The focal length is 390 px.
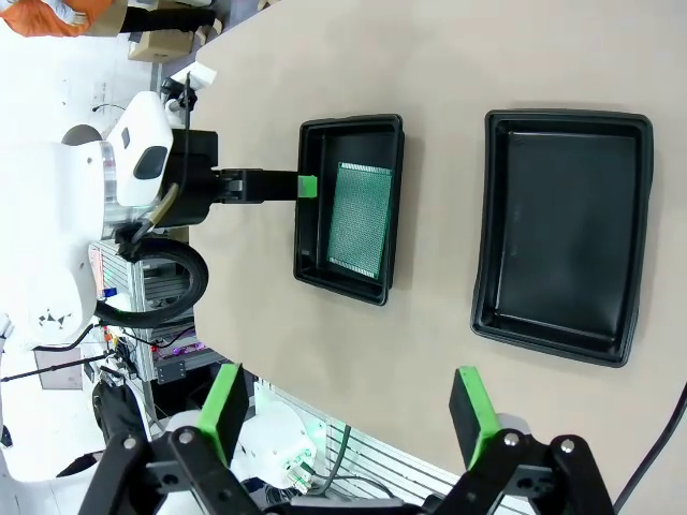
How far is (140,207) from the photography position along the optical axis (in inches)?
10.90

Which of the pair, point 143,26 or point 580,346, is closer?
point 580,346

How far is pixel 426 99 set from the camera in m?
0.350

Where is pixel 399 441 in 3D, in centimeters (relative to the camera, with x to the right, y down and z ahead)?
(6.9, 20.9, 42.7)

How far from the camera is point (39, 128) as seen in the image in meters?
2.149

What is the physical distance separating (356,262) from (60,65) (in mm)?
3274

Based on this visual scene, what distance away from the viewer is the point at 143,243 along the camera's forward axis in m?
0.299

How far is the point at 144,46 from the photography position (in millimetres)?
2158

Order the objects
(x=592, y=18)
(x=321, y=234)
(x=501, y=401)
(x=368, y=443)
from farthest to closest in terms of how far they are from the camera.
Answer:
(x=368, y=443), (x=321, y=234), (x=501, y=401), (x=592, y=18)

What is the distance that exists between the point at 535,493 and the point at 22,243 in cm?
32.4

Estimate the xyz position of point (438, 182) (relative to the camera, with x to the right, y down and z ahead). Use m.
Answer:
(0.092, -0.082, 0.357)

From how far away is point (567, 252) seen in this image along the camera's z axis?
0.921 feet

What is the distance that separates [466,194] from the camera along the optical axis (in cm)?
33.8

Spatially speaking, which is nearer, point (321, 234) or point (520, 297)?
point (520, 297)

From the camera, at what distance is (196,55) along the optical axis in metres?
0.642

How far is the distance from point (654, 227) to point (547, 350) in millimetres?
133

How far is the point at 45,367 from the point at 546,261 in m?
2.685

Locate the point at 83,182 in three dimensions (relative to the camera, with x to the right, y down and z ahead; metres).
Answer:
(-0.197, -0.065, 0.240)

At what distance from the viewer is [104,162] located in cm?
24.9

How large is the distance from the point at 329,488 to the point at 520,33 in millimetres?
833

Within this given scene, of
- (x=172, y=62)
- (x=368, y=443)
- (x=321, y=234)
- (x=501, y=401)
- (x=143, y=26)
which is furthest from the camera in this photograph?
(x=172, y=62)

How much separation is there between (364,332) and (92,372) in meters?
2.404

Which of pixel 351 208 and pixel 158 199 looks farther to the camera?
pixel 351 208
